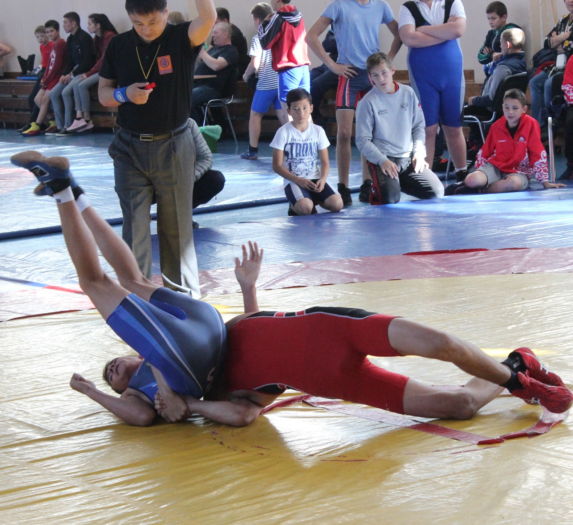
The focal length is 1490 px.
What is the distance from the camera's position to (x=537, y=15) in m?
14.9

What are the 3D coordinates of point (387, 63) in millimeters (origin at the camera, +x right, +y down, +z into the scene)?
(700, -1377, 10352)

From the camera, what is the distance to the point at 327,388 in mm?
3988

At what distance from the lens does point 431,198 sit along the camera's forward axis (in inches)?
419

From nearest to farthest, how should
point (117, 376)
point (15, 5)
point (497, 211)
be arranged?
point (117, 376) < point (497, 211) < point (15, 5)

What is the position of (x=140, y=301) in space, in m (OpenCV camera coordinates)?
(-0.42, 0.11, 4.28)

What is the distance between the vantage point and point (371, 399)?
13.2ft

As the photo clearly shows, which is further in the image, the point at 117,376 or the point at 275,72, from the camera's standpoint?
the point at 275,72

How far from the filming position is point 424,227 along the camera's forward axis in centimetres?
874

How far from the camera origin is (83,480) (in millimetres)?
3643

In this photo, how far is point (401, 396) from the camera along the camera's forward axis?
159 inches

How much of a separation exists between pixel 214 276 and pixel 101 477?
3.72m

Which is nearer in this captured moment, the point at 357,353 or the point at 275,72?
the point at 357,353

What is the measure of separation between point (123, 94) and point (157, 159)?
0.33 m

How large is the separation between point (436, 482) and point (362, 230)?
18.1ft

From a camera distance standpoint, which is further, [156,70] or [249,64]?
[249,64]

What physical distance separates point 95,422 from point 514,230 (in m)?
4.28

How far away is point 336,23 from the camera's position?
11.5 m

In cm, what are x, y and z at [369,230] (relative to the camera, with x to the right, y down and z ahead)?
(49, -19, 880)

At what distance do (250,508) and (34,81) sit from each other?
22.8 meters

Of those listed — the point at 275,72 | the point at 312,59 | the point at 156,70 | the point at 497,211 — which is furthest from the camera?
the point at 312,59

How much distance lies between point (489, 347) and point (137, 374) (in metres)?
1.20

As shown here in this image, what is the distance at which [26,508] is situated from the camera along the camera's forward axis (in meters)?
3.38
